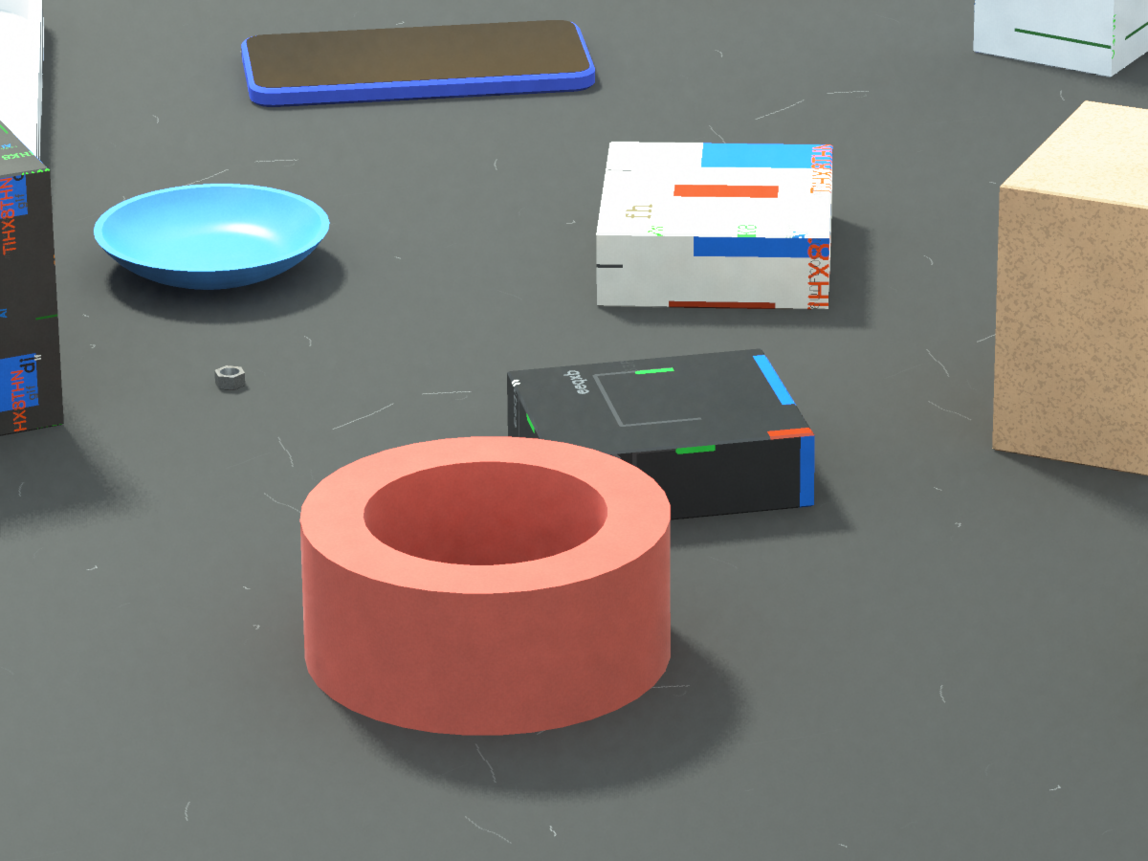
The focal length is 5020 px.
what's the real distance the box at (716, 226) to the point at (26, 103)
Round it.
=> ~0.3 m.
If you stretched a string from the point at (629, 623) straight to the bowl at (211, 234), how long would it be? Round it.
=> ~0.4 m.
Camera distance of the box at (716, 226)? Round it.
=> ~1.8 m.
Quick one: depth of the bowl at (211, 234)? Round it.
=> ~1.9 m.
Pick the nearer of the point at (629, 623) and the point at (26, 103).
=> The point at (629, 623).
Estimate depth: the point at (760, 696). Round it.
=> ~1.5 m.
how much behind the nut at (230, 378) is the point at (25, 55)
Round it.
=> ~0.3 m.
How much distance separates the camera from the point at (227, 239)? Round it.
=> ~1.9 m.
